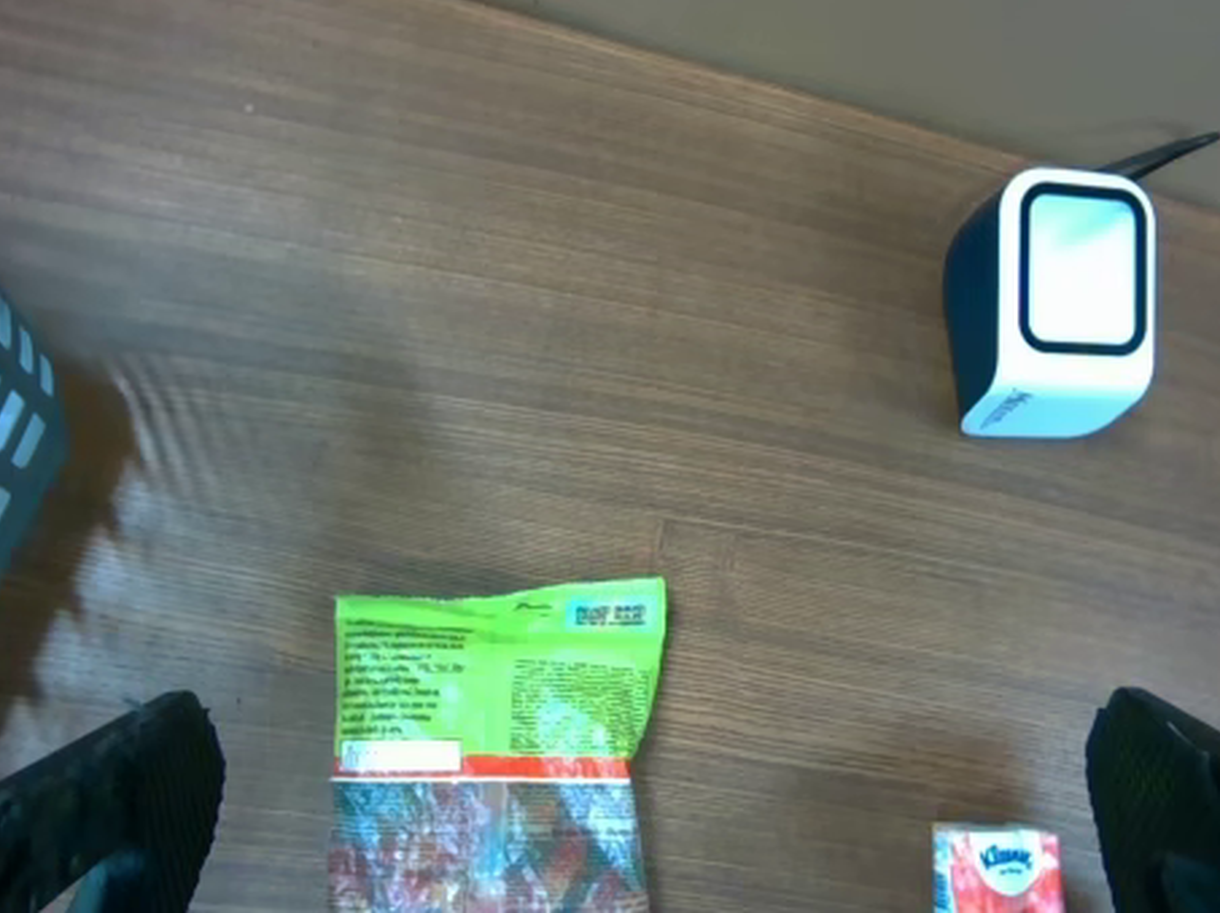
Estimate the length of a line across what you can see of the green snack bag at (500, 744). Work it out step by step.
Physical size ≈ 12.2 cm
Endpoints: (335, 744), (636, 744)
Size in the image = 636 − 335 = 301 px
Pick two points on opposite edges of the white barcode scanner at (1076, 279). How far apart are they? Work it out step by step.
Physical size ≈ 10.2 cm
Endpoints: (953, 245), (1153, 300)
Size in the image = √((1153 − 953)² + (300 − 245)²) = 207 px
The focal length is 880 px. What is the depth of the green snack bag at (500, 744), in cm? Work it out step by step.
Distance from the camera = focal length × physical size / size in the image = 880 × 12.2 / 301 = 35.7 cm
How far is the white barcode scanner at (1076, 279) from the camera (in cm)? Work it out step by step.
Distance from the camera = focal length × physical size / size in the image = 880 × 10.2 / 207 = 43.4 cm
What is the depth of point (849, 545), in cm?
44.2
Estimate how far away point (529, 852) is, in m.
0.344
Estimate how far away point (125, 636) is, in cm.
36.7
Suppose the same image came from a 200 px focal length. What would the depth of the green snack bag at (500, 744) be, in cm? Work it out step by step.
Distance from the camera = focal length × physical size / size in the image = 200 × 12.2 / 301 = 8.1 cm
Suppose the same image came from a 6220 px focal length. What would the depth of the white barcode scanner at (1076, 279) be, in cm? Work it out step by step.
Distance from the camera = focal length × physical size / size in the image = 6220 × 10.2 / 207 = 306.5 cm
